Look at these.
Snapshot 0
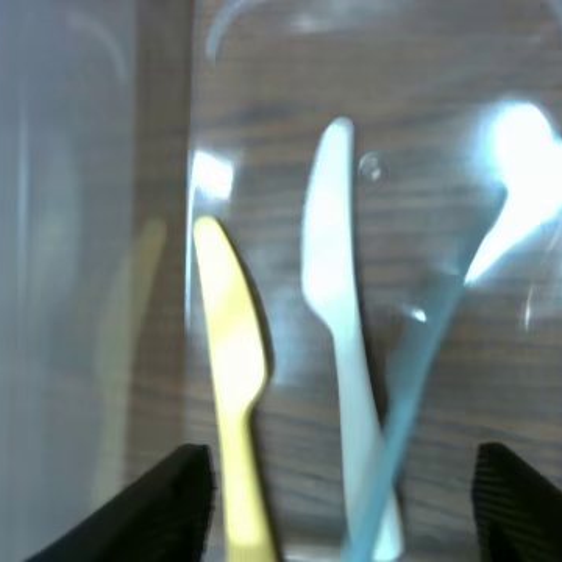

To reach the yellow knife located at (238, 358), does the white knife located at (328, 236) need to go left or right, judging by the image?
left
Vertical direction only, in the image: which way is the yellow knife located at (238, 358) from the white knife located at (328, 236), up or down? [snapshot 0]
down
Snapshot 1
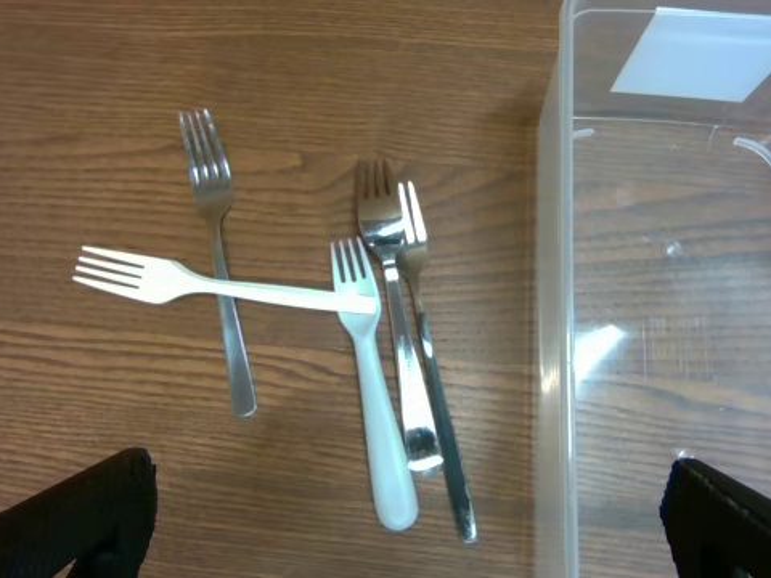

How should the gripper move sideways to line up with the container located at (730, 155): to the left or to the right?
right
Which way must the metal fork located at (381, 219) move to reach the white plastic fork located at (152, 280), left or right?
left
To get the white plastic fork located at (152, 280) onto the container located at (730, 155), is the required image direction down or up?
up
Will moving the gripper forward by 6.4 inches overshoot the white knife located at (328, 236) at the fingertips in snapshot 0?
Yes
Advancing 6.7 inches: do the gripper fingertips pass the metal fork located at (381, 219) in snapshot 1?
No
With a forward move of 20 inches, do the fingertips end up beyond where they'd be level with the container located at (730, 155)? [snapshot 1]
Yes
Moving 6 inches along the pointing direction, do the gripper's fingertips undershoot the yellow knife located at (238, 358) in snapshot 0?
No
